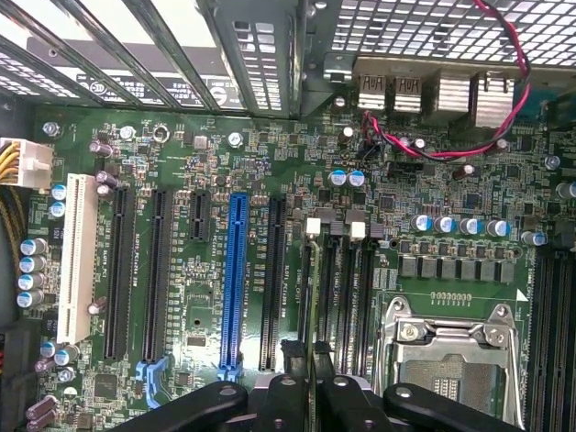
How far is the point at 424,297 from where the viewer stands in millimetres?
192

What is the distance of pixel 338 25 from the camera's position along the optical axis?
0.445ft

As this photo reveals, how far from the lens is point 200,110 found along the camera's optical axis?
19.0 centimetres

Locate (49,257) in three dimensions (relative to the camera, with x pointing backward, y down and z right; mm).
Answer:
(-192, 22, -128)

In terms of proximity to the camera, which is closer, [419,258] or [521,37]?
[521,37]

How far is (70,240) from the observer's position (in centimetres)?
18.0

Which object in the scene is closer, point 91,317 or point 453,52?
point 453,52

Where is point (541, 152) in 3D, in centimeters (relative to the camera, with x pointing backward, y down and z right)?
(-19.3, -3.4, 13.7)

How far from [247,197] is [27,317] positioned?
0.135 m

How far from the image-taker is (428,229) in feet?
0.631

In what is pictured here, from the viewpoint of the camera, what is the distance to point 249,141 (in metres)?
0.194

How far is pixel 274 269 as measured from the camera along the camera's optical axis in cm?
19.1

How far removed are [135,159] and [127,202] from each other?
0.024 m

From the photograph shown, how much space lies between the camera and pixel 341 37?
144 millimetres

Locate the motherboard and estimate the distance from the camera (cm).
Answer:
(271,150), 19.4 cm

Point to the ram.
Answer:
[314, 311]

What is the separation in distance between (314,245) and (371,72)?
8.8cm

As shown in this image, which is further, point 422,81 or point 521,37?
point 422,81

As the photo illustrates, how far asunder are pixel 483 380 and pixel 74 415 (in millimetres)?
220
